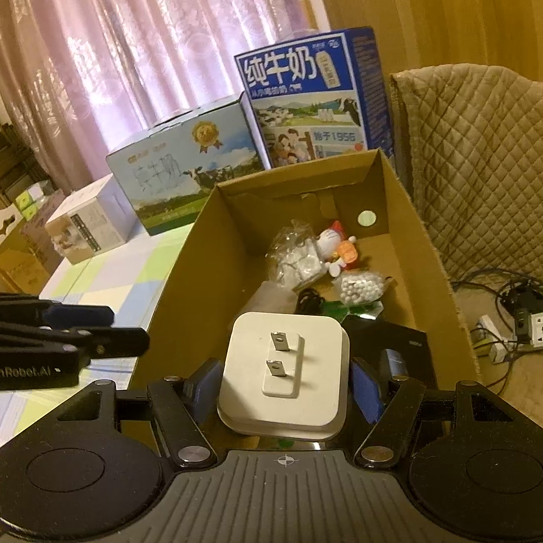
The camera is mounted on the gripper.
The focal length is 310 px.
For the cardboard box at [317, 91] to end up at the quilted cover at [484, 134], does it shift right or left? right
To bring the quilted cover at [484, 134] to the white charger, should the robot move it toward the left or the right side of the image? left
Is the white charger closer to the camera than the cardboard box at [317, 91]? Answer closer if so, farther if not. closer
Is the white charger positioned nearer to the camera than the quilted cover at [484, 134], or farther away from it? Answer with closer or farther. closer
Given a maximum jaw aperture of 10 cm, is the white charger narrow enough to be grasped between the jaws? yes
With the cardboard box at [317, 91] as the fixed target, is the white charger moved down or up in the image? up
